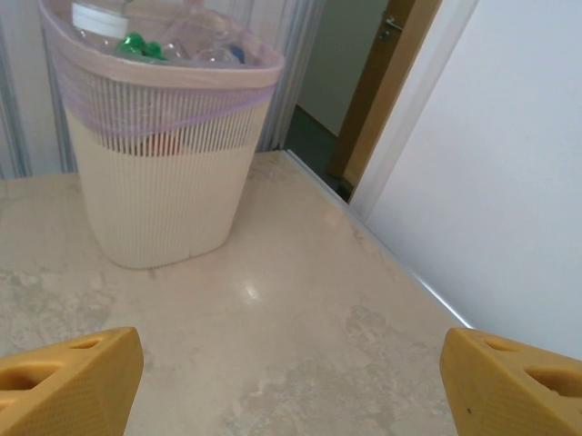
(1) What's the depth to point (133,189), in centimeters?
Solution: It's about 41.6 cm away.
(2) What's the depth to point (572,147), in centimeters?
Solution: It's about 50.4 cm away.
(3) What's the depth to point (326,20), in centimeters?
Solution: It's about 275.4 cm away.
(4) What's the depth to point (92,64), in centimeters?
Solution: It's about 32.2 cm away.
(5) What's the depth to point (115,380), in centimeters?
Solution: It's about 8.2 cm away.
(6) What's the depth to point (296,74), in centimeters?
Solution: It's about 82.7 cm away.
